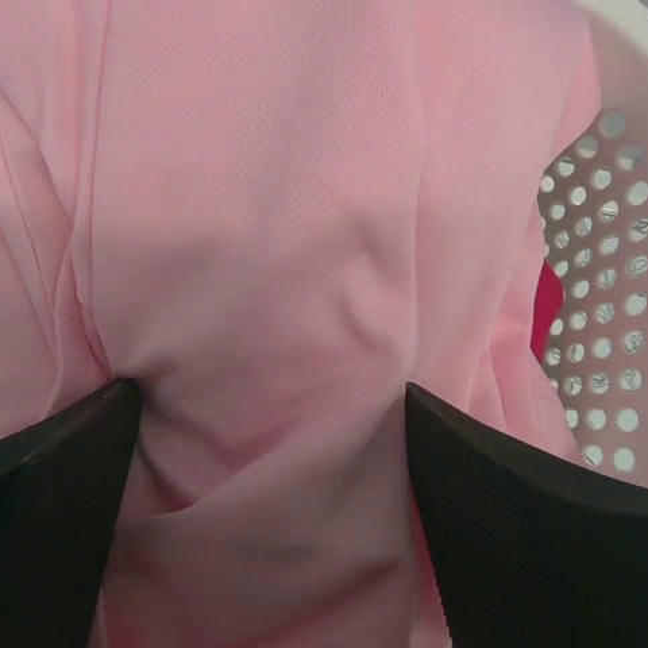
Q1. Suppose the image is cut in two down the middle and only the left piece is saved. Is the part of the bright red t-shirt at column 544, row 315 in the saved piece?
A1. no

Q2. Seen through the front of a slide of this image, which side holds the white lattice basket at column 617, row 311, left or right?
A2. right

